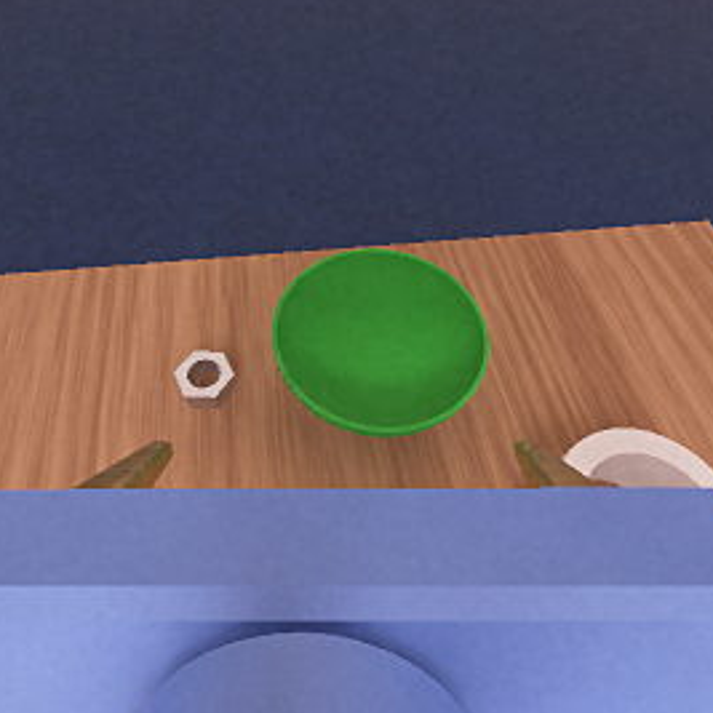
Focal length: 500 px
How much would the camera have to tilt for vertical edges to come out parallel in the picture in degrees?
59
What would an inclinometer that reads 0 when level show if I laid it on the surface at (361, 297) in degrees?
48
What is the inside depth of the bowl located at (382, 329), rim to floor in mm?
43
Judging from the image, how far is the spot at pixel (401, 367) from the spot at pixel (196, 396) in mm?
135
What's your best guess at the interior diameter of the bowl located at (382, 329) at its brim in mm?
129
